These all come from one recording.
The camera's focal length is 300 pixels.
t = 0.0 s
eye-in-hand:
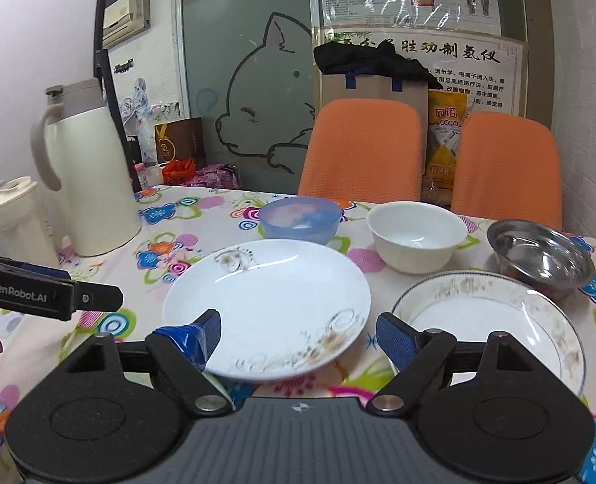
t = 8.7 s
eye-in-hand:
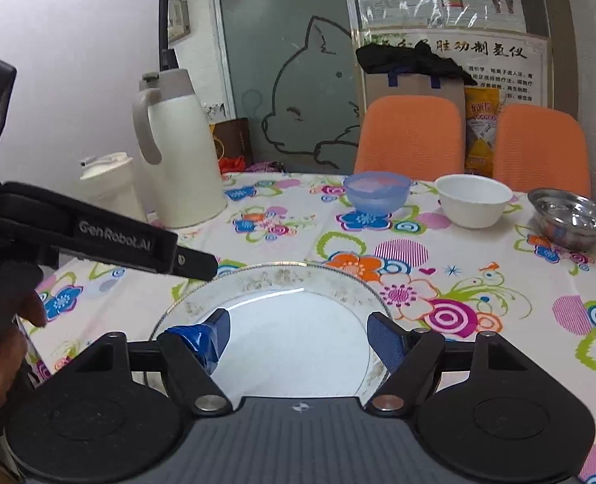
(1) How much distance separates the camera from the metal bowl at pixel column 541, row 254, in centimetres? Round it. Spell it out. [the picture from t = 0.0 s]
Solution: twenty-seven centimetres
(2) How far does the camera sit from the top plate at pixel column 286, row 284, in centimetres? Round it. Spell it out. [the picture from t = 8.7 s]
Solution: twenty-five centimetres
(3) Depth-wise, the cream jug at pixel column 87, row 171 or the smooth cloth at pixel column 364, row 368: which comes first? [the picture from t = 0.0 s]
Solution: the smooth cloth
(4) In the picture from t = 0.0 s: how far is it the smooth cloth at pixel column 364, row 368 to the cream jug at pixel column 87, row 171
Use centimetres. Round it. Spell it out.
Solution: forty centimetres
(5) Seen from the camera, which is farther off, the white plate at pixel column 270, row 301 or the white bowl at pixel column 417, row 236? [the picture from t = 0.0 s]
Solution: the white bowl
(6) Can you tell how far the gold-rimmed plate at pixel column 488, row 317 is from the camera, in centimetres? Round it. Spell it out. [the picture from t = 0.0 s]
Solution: twenty-three centimetres
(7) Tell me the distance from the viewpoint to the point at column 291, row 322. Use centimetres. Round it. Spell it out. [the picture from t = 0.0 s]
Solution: twenty-six centimetres
